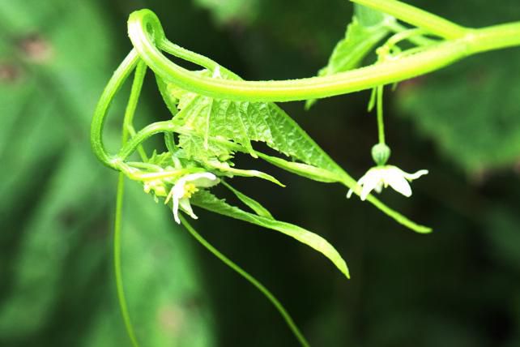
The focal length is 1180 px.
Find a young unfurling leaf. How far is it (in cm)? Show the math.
Position in the image: (356, 42)
Edges: (305, 108), (381, 13)
Size in pixels = sqrt((381 - 305)**2 + (108 - 13)**2) = 122 px
Real size ~ 1.7 cm
Distance from the camera = focal length * real size / size in pixels = 1180 * 1.7 / 122 = 16.4 cm
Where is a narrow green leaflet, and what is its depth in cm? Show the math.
Position in the image: (249, 127)
Edges: (159, 88), (429, 229)
Size in pixels = sqrt((429 - 159)**2 + (229 - 88)**2) = 305 px
Real size ~ 3.5 cm
Distance from the camera = focal length * real size / size in pixels = 1180 * 3.5 / 305 = 13.5 cm
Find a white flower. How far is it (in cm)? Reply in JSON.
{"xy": [386, 180], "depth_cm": 13.8}
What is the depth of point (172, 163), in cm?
13.6
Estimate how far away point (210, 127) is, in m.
0.134
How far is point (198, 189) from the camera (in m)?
0.134
